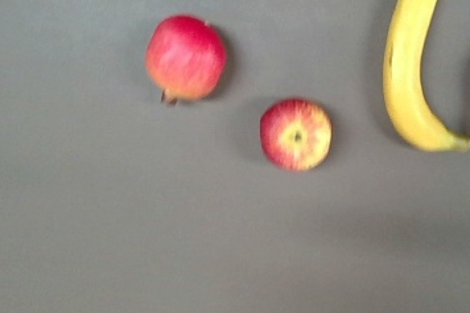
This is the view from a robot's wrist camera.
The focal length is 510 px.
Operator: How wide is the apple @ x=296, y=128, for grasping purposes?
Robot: Approx. 6.8 centimetres
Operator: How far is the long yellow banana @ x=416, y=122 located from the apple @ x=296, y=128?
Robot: Approx. 12.2 centimetres
